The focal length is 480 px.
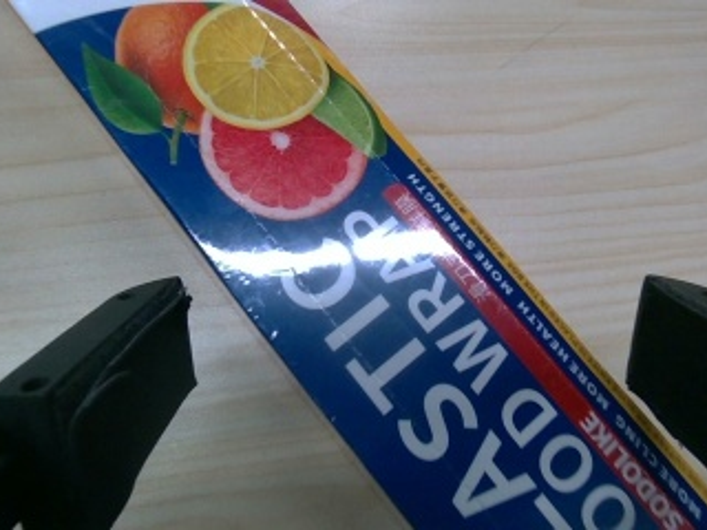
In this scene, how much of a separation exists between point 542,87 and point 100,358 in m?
0.172

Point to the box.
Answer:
(336, 221)

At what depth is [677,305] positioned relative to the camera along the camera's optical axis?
8.0 centimetres

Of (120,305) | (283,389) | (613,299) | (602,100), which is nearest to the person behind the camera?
(120,305)

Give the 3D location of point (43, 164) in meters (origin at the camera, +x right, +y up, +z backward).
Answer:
(-0.091, 0.029, -0.141)

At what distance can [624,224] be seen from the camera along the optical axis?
16.7 centimetres

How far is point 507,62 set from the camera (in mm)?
178

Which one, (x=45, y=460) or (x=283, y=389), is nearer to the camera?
(x=45, y=460)

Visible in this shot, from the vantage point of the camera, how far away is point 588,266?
0.160 m

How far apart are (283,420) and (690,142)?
181 millimetres

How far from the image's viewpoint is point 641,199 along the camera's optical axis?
0.560 feet

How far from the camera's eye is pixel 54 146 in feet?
0.469

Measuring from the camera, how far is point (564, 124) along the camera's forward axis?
0.571 ft

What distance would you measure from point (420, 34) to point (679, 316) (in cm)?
13.7

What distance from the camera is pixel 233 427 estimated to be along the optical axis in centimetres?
13.1

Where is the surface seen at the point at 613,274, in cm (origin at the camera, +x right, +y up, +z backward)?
(8.8, -0.3, -16.1)

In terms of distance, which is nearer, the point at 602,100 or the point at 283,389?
the point at 283,389

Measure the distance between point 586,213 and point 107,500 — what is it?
0.160 m
